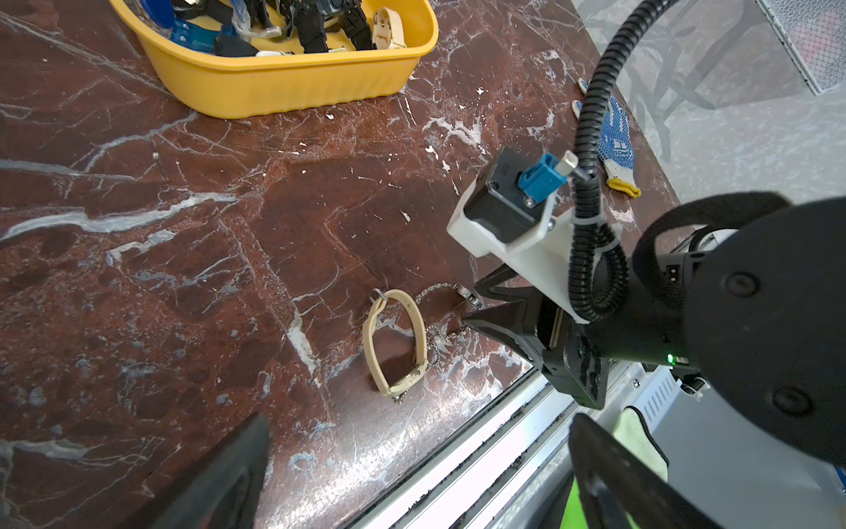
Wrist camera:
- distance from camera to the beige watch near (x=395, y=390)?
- 20.8 centimetres.
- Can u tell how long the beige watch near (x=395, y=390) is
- 7.9 centimetres.
